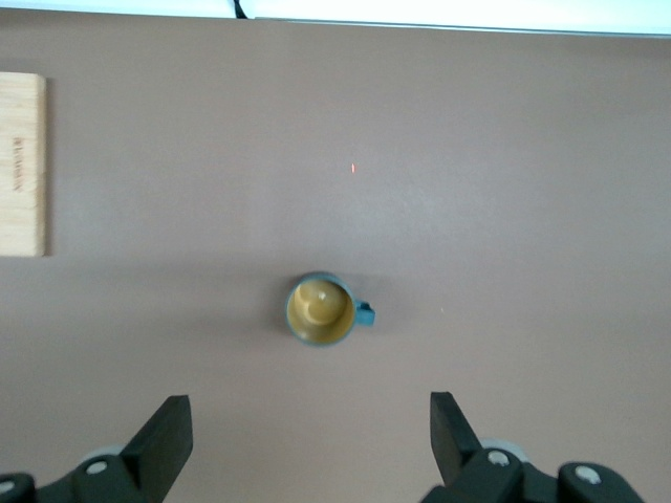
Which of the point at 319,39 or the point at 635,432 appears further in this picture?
the point at 635,432

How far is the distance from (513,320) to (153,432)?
53.3cm

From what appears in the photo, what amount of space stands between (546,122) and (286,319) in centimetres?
44.4

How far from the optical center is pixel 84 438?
0.556 m

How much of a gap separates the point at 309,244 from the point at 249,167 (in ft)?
0.432

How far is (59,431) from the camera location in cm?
55.4

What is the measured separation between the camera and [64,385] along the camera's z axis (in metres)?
0.552

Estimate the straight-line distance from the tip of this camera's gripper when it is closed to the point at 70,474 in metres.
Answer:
0.084

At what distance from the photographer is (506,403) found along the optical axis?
56.6 cm

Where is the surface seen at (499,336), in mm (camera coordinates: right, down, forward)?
(224, 116, 561)

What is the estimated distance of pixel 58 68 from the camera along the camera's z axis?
0.531m

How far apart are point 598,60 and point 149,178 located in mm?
627

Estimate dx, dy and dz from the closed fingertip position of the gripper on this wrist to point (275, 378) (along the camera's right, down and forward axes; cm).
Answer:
(-7.6, 11.3, 39.4)

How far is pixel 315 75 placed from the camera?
0.539 metres

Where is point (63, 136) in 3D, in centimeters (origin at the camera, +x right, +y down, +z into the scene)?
(-36.6, -15.5, 53.5)

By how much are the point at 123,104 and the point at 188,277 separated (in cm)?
24.6

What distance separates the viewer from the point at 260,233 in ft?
1.796

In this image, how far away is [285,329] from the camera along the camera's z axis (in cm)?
55.5

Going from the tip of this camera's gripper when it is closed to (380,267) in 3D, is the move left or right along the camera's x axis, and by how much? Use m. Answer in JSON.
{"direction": "right", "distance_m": 0.068}

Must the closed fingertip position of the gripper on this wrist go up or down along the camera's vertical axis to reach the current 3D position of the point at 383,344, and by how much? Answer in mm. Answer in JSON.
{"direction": "down", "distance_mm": 66}

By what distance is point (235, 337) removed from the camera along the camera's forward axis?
0.554m

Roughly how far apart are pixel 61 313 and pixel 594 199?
747mm

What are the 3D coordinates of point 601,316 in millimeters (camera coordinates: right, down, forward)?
(368, 89, 563)
